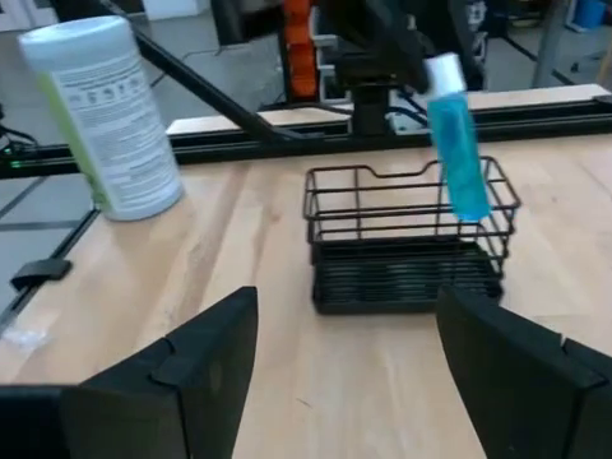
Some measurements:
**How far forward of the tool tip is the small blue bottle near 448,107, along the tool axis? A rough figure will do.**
5 in

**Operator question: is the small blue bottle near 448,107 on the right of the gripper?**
yes

